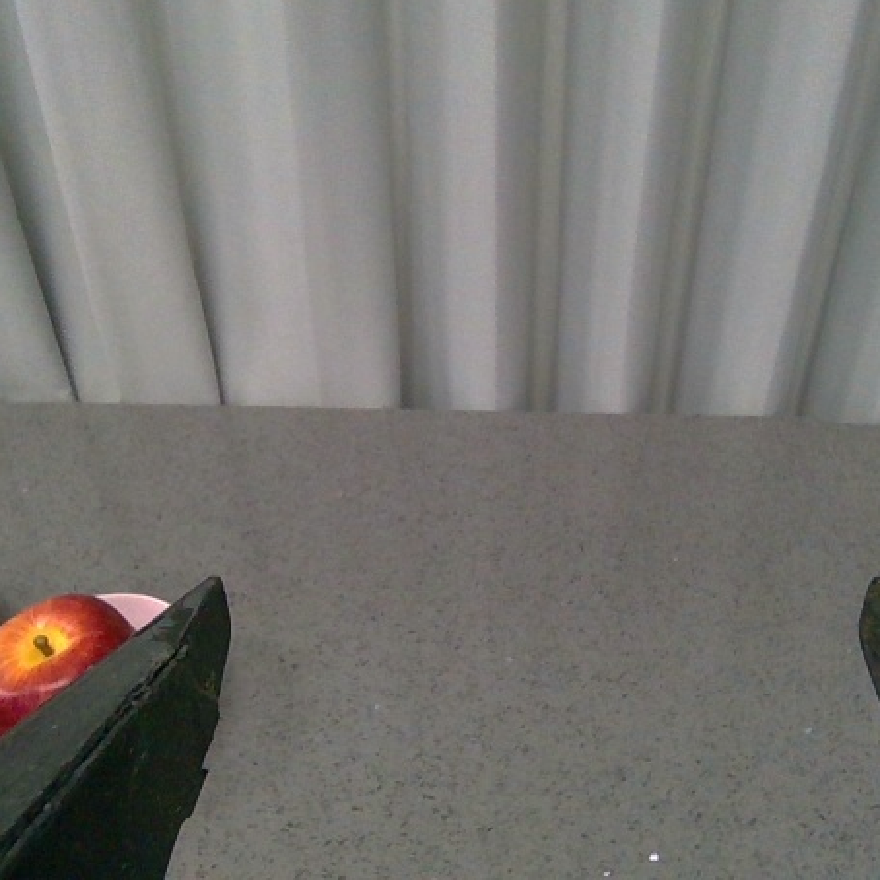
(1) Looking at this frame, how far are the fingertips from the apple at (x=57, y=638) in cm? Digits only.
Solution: 33.9
